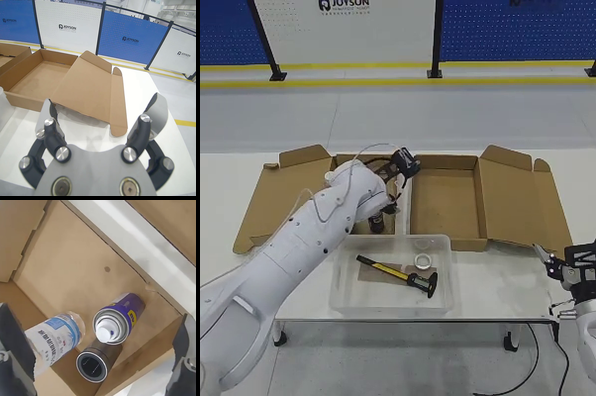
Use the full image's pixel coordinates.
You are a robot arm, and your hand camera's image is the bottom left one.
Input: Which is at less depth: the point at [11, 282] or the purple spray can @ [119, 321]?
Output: the purple spray can @ [119, 321]
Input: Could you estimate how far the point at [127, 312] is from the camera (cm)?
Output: 19.0 centimeters
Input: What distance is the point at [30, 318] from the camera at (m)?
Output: 0.329 meters
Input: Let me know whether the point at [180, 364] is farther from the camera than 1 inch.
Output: yep
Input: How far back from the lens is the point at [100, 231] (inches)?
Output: 10.4 inches
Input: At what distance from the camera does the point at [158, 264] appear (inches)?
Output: 9.5 inches
